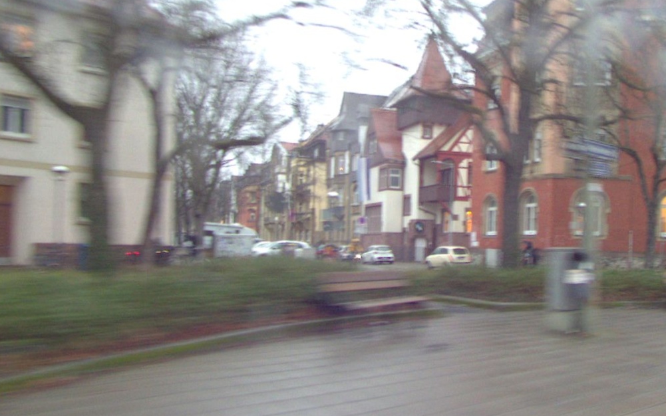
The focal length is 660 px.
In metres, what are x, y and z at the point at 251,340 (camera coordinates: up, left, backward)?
(-1.58, 1.00, -8.12)

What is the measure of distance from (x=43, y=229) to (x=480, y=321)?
20972 millimetres

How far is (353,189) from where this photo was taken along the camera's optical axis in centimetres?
7018

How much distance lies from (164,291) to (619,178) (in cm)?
3254

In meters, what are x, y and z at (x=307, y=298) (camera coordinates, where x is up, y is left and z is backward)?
(-1.28, 0.37, -9.62)

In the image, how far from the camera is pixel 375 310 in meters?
10.4

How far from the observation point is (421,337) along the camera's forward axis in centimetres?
893

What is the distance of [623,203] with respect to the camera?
3499 cm

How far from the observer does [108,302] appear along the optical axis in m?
7.14

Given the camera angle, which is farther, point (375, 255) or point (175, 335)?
point (375, 255)

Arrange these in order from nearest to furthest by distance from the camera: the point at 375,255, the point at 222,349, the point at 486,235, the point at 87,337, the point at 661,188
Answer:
the point at 87,337 → the point at 222,349 → the point at 661,188 → the point at 486,235 → the point at 375,255

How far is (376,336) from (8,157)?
21.6 meters

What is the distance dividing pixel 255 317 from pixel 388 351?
190 centimetres

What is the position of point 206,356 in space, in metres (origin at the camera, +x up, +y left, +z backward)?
(-1.55, 1.36, -7.09)

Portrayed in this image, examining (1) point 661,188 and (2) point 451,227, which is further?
(2) point 451,227

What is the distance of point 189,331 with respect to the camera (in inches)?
305

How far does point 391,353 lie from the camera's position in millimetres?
7612

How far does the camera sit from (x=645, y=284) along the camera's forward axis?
52.0 ft

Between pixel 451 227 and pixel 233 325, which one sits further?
pixel 451 227

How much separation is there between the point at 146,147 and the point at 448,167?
106 feet

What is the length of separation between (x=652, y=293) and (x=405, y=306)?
7.59 meters

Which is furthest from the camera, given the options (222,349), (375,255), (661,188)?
(375,255)

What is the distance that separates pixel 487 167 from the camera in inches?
1680
